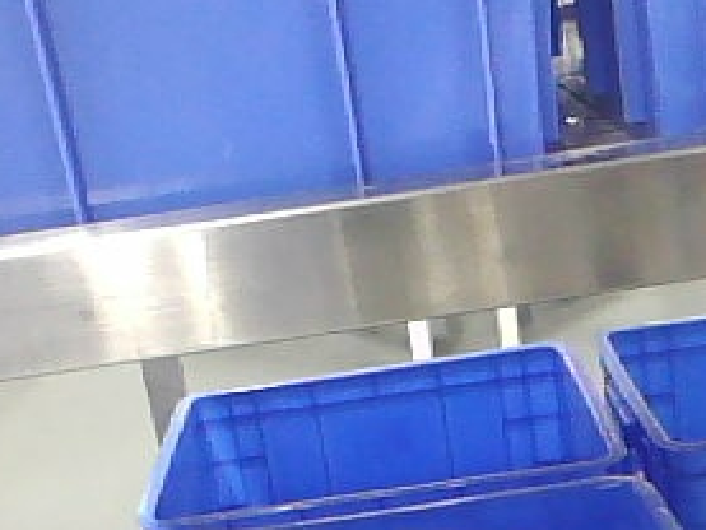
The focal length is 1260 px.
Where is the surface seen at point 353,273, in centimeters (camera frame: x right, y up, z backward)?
(0.0, -0.4, -56.5)

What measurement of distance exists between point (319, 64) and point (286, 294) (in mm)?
108

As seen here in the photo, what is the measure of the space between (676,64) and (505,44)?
3.34 inches

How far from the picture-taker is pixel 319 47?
0.58 m

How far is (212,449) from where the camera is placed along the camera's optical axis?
1.32 meters

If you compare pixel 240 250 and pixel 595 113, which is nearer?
pixel 240 250

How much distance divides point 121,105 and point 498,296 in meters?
0.20

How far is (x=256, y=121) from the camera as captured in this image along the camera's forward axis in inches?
23.33

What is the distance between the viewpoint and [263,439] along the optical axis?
132.7 centimetres

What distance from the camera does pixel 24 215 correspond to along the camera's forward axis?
0.60 m

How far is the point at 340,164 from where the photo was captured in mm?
598

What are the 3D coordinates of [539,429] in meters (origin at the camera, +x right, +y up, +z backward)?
(0.201, -0.177, -1.353)

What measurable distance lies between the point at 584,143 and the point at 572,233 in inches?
2.39

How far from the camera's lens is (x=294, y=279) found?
0.56 meters

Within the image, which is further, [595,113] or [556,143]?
[595,113]

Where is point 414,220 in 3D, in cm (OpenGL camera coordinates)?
(2.7, 2.0, -56.0)

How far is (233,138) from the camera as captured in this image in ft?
1.95

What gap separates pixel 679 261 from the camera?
0.57 metres

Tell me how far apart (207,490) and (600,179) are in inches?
31.43

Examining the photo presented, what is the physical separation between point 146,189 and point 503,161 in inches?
6.66
